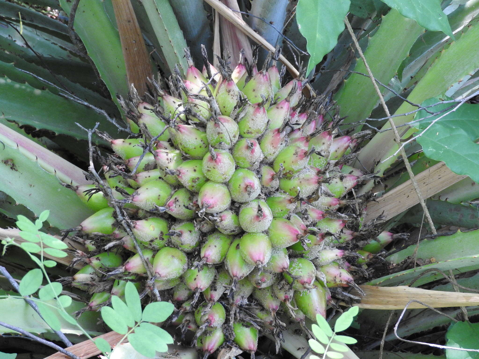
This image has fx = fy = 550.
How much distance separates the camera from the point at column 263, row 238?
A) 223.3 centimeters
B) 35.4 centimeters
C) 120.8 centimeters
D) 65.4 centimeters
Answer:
B
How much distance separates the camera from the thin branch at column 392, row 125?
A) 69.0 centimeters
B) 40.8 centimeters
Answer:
B
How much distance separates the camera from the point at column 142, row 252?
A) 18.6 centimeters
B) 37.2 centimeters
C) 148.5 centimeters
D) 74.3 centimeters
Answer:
B
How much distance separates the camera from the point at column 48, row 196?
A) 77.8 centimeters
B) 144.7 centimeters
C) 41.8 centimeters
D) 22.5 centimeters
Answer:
C
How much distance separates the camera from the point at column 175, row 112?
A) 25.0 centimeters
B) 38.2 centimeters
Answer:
B
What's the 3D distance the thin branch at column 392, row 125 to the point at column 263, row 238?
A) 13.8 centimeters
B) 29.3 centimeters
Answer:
A
